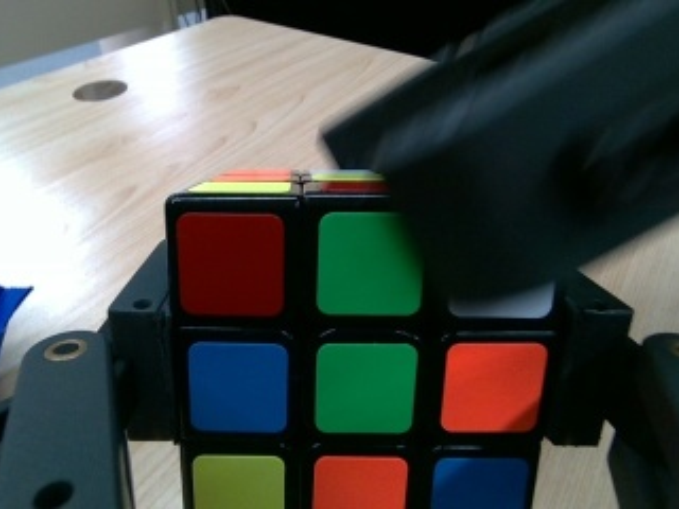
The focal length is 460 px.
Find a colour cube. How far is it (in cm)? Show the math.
Location: (363, 382)
Edges: (170, 339), (561, 339)
Apparent size = 561 - 170 = 391 px
Actual size ≈ 6.1 cm
Depth = focal length × actual size / apparent size = 460 × 6.1 / 391 = 7.2 cm
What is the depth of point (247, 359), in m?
0.072
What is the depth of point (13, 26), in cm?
138.5
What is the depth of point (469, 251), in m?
0.056
